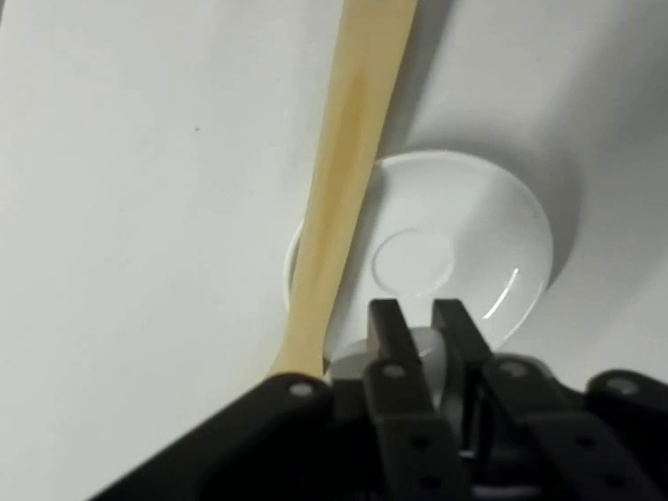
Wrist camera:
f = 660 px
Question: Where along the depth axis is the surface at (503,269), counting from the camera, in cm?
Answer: 31.0cm

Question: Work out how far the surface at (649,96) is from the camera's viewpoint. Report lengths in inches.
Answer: 11.2in

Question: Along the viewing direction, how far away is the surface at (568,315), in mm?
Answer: 344mm

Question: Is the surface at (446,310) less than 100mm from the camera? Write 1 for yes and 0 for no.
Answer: 0

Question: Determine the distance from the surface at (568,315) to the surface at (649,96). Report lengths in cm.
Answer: 11.5cm

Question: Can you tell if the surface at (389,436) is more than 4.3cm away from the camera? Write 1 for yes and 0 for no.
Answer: 1

